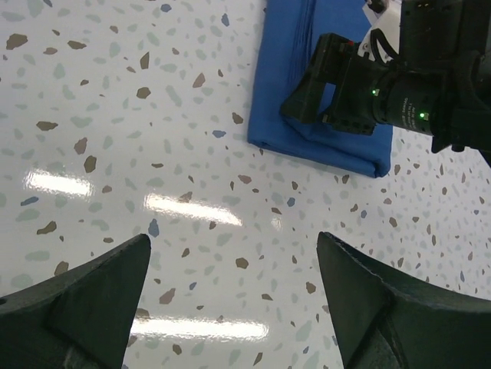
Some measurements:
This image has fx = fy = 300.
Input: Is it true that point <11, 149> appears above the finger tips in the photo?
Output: Yes.
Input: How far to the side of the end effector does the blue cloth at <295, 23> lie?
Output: For the blue cloth at <295, 23>: 8.0 centimeters to the right.
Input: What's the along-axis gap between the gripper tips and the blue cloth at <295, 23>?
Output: Close to 40.6 centimeters.
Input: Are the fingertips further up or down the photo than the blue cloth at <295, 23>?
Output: In the photo, the fingertips appear further down.
